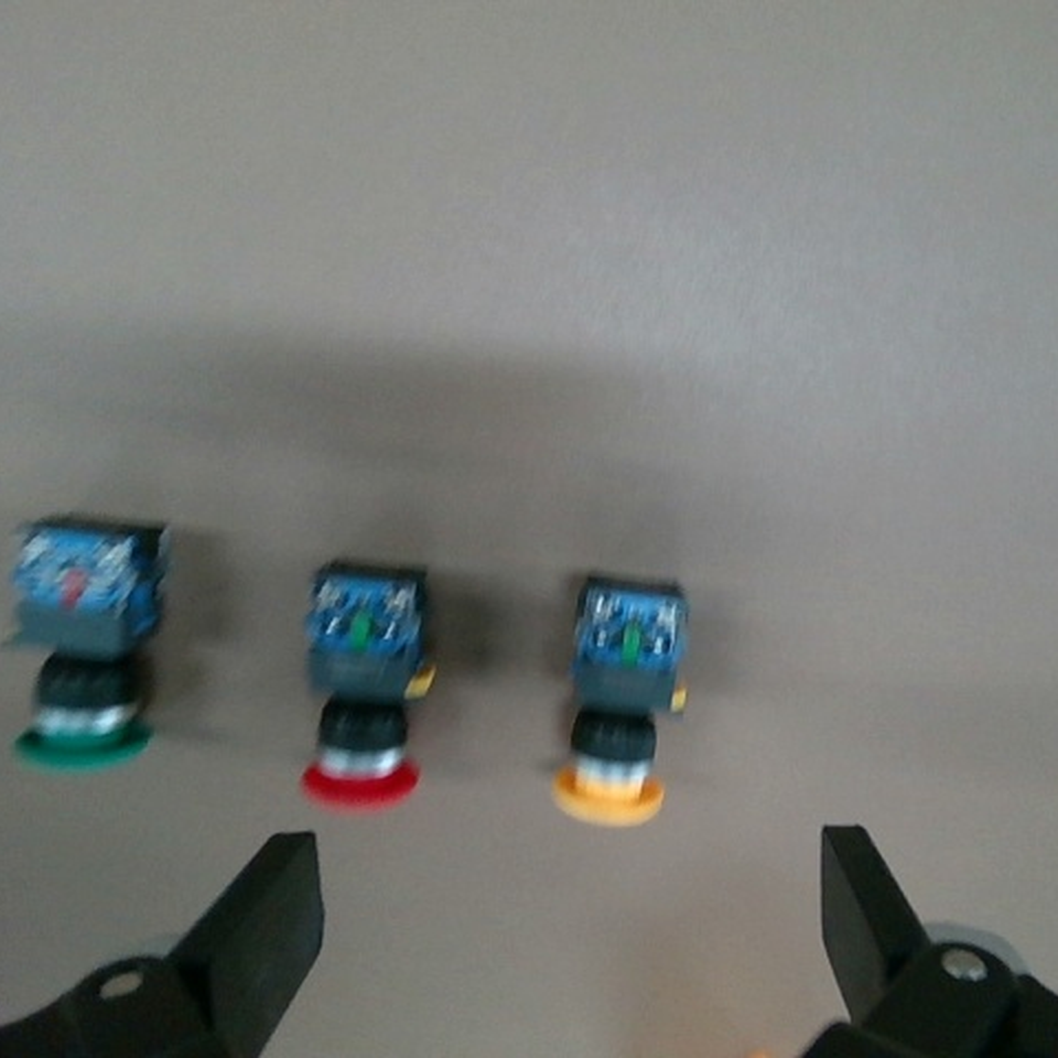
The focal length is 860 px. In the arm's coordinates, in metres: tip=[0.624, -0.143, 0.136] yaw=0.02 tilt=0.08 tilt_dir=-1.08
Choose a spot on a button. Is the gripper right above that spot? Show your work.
Button: pixel (627, 706)
Going straight down, the gripper lands at: (576, 647)
Gap right in the image ~ 0.017 m
Gap up in the image ~ -0.020 m
Image right, in the arm's axes = (cos(yaw), sin(yaw)) = (cos(0.02), sin(0.02)) = (1.000, 0.020)
Image up, in the arm's axes = (-sin(yaw), cos(yaw)) = (-0.020, 1.000)
Move = gap right * image right + gap up * image up = 0.017 * (1.000, 0.020) + (-0.020) * (-0.020, 1.000) = (0.017, -0.020) m
Target = tip + move = (0.624, -0.143) + (0.017, -0.020) = (0.641, -0.163) m
Distance to move = sqrt(0.017**2 + (-0.020)**2) = 0.026 m
Lined up (within 0.02 m)? 0.026 >= 0.02, so no
